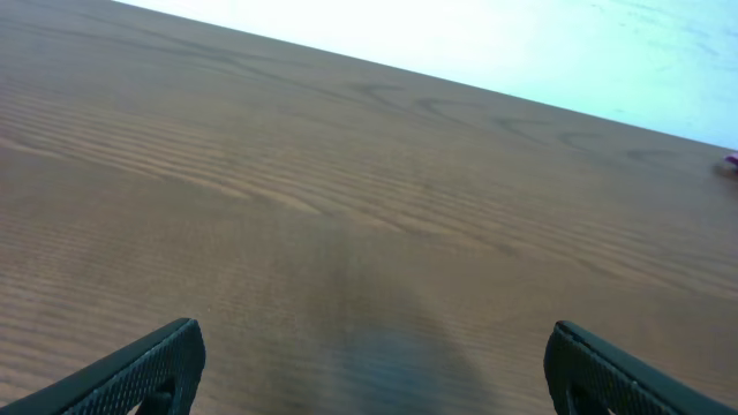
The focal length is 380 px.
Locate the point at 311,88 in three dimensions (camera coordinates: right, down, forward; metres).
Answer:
(-0.078, -0.156, 0.485)

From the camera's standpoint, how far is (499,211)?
37.8 cm

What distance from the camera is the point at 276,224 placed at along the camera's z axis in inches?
12.05

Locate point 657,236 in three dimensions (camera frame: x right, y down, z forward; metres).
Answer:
(0.313, 0.031, 0.405)

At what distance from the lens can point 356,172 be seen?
1.233 ft

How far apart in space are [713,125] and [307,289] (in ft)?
2.41

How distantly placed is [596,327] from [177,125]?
1.382ft

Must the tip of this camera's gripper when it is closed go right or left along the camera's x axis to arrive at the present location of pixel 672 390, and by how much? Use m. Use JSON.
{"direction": "right", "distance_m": 0.050}

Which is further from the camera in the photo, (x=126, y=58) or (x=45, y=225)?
(x=126, y=58)

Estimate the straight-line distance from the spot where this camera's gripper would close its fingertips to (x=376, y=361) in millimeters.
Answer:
159

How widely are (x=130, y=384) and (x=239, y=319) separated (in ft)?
0.60

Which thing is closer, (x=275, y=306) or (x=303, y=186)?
(x=275, y=306)

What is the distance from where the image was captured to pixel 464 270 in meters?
0.31

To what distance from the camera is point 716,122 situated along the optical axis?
617 millimetres

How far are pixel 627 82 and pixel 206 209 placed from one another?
643 millimetres

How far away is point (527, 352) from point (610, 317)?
9.5 cm

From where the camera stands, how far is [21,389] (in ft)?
0.63

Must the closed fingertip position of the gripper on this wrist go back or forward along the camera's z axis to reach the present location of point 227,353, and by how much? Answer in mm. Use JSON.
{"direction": "forward", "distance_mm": 129}

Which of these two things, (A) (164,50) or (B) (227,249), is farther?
(A) (164,50)

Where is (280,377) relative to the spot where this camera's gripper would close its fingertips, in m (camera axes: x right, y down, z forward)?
(-0.053, 0.067, 0.126)

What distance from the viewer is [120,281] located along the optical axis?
0.24m

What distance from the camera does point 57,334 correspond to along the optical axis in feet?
0.70

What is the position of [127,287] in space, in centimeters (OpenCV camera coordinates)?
(-15.9, 5.1, 24.1)

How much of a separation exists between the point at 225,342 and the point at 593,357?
210 mm

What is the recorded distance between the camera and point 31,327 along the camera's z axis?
21.2 cm

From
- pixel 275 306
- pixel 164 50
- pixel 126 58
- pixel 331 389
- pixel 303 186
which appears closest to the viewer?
pixel 331 389

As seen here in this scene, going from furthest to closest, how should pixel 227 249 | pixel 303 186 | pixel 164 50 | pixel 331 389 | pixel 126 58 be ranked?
pixel 164 50
pixel 126 58
pixel 303 186
pixel 227 249
pixel 331 389
